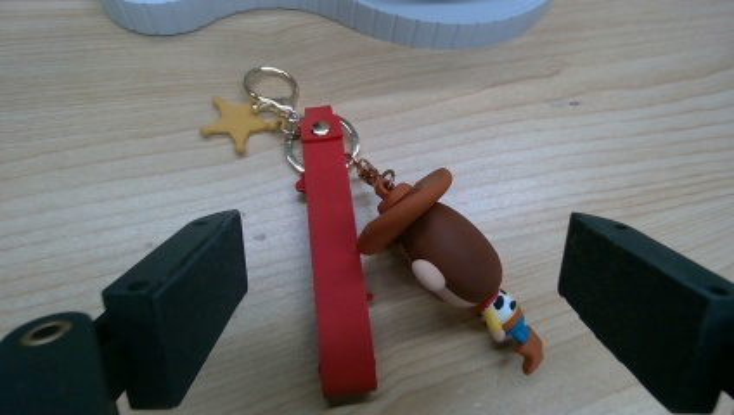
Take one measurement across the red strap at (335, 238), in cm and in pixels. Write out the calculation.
Physical size ~ 10.6 cm
Edge pixels: (325, 108), (349, 394)
Apparent size = sqrt((349 - 325)**2 + (394 - 108)**2) = 287 px
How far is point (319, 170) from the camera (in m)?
0.141
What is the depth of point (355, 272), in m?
0.121
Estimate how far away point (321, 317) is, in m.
0.113
